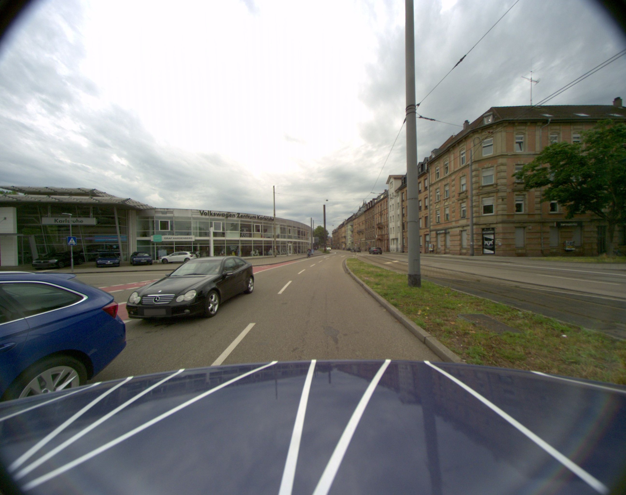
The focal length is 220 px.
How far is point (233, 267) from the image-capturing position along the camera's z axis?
6.98 m

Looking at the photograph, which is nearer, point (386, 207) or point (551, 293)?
point (551, 293)

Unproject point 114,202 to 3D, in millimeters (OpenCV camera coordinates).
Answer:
(-21839, -5191, 23974)

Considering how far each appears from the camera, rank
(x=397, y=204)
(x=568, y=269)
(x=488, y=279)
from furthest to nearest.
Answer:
1. (x=397, y=204)
2. (x=568, y=269)
3. (x=488, y=279)

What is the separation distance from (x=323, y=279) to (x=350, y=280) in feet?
4.84

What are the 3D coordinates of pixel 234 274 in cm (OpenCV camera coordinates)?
(-281, 86, 769)

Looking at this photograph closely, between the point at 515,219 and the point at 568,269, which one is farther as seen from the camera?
the point at 515,219

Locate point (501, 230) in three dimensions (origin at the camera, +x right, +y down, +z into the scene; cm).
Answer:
(2145, -223, 2521)

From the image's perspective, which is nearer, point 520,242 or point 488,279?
point 488,279

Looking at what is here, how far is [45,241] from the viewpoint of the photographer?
2502 cm

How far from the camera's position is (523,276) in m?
11.3

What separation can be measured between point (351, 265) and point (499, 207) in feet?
68.3

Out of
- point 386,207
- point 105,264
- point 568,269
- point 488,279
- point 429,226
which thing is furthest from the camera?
point 386,207

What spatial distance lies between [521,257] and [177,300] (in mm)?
32717

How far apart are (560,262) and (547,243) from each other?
9.93 metres

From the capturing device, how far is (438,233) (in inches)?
1376

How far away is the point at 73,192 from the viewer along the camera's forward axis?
3070cm

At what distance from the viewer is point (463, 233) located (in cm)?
2949

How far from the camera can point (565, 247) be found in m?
25.1

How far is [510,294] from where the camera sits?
7.27 metres

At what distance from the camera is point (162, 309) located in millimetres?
4439

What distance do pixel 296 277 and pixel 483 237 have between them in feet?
84.0

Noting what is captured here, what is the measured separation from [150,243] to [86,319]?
3374 centimetres
